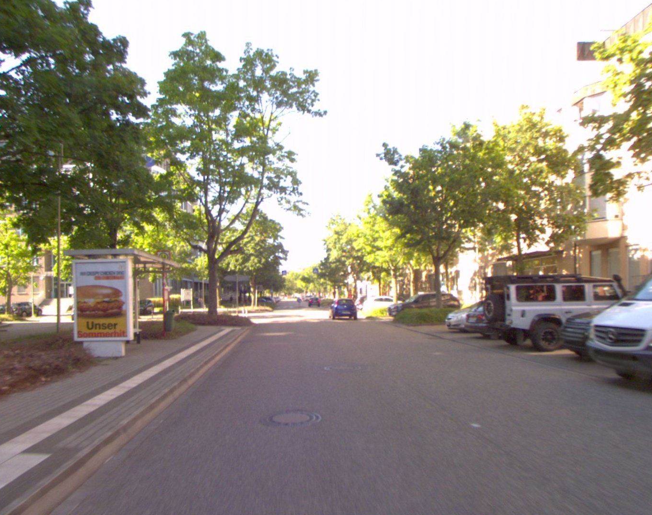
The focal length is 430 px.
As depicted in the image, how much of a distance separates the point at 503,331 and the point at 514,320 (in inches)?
27.9

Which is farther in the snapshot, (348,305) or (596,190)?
(348,305)

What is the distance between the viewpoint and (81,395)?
6303 millimetres

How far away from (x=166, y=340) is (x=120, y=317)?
15.9 feet

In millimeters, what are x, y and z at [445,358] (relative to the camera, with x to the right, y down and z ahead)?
(3132, 2698, 11688)

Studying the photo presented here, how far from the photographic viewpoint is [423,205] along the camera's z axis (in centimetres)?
2160

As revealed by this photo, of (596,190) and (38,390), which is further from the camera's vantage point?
(596,190)

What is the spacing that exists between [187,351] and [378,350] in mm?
5646

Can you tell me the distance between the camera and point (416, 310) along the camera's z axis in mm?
23874

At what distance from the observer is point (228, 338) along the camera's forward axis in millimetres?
15732

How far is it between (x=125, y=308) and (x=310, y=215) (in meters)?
19.3

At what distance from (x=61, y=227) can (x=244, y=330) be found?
893 centimetres

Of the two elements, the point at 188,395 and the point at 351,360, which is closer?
the point at 188,395

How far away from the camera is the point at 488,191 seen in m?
20.6

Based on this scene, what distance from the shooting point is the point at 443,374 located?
927 centimetres

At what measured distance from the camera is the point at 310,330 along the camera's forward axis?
66.9 feet

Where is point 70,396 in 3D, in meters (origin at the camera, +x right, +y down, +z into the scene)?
(-3.96, 2.14, 6.18)

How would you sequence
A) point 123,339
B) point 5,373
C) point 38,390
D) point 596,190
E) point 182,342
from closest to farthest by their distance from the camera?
point 5,373 < point 38,390 < point 123,339 < point 182,342 < point 596,190

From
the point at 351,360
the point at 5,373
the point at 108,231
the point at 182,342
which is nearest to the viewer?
the point at 5,373

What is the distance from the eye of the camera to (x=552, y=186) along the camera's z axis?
82.5ft

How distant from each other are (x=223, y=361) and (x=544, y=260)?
2839cm

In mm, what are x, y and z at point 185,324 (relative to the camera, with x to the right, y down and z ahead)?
(-6087, 2896, 17987)

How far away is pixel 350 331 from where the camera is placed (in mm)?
19756
